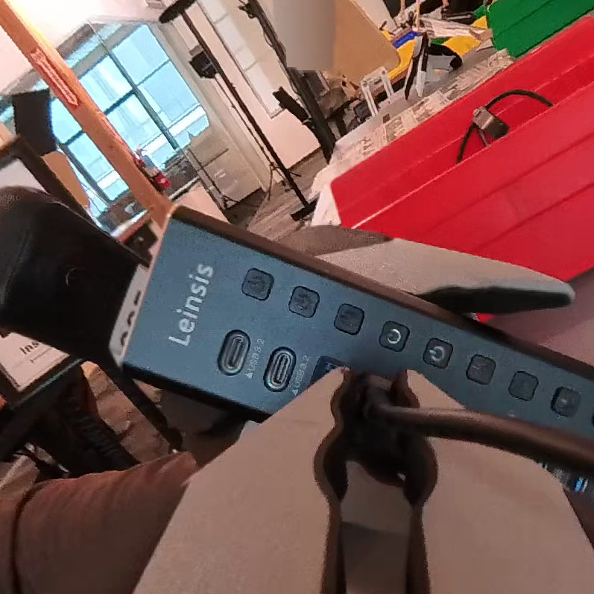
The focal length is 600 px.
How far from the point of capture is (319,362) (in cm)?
16.3

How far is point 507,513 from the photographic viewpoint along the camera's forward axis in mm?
82

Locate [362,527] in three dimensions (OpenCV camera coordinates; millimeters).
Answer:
(34, 121, 293)

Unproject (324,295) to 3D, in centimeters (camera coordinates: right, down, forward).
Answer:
(0.8, 0.1, 16.6)

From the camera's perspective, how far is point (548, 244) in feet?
1.213

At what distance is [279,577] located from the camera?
0.074 meters

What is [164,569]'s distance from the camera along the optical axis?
7.7cm

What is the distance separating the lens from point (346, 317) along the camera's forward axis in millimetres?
165

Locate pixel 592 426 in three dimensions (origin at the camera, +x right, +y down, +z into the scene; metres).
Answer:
(0.086, 0.038, 0.161)

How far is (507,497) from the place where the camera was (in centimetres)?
8.5

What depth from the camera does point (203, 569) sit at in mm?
77

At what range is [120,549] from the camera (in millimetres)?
82
